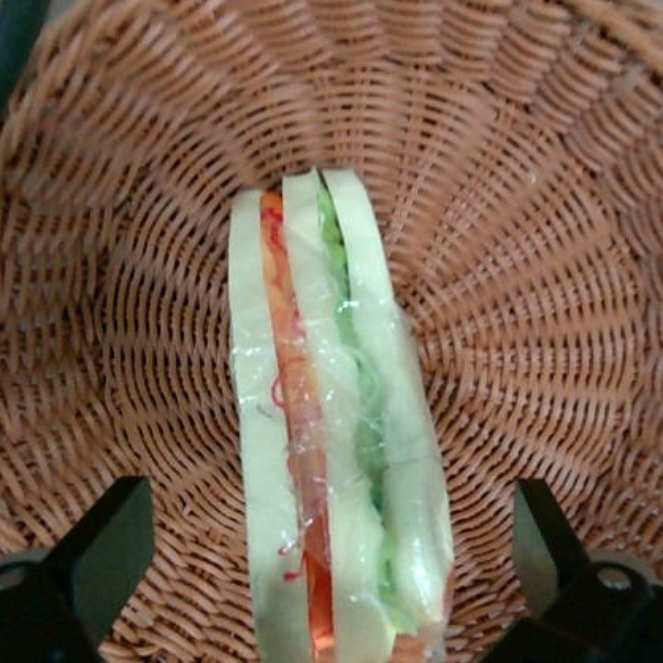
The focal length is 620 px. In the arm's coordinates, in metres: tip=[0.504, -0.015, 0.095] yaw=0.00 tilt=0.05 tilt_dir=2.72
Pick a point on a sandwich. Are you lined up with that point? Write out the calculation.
Sandwich: pixel (333, 449)
Going straight down, the gripper lands at: (337, 487)
Gap right in the image ≈ 0.000 m
Gap up in the image ≈ 0.012 m
Image right, in the arm's axes = (cos(yaw), sin(yaw)) = (cos(0.00), sin(0.00)) = (1.000, 0.000)
Image up, in the arm's axes = (-sin(yaw), cos(yaw)) = (0.000, 1.000)
Move = gap right * image right + gap up * image up = 0.000 * (1.000, 0.000) + 0.012 * (0.000, 1.000) = (0.000, 0.012) m
New position = tip + move = (0.504, -0.015) + (0.000, 0.012) = (0.504, -0.003) m
Distance to move = sqrt(0.000^2 + 0.012^2) = 0.012 m
Lined up (within 0.02 m)? 0.012 < 0.02, so yes
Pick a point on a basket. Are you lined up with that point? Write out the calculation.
Basket: pixel (633, 219)
Going straight down, the gripper lands at: (337, 487)
Gap right in the image ≈ 0.102 m
Gap up in the image ≈ 0.067 m
Image right, in the arm's axes = (cos(yaw), sin(yaw)) = (cos(0.00), sin(0.00)) = (1.000, 0.000)
Image up, in the arm's axes = (-sin(yaw), cos(yaw)) = (0.000, 1.000)
Move = gap right * image right + gap up * image up = 0.102 * (1.000, 0.000) + 0.067 * (0.000, 1.000) = (0.102, 0.067) m
New position = tip + move = (0.504, -0.015) + (0.102, 0.067) = (0.606, 0.052) m
Distance to move = sqrt(0.102^2 + 0.067^2) = 0.122 m
Lined up (within 0.02 m)? 0.122 >= 0.02, so no
